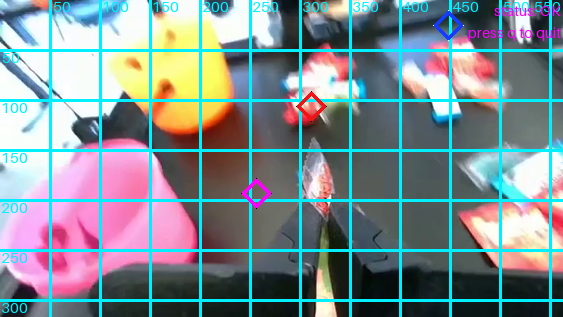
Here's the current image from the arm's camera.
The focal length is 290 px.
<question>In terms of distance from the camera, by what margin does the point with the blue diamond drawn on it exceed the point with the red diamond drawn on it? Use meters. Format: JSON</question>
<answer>{"value_m": 0.091}</answer>
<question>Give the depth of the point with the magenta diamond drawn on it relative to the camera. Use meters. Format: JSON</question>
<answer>{"value_m": 0.373}</answer>
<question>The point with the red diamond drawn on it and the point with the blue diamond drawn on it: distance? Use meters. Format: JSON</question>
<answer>{"value_m": 0.324}</answer>
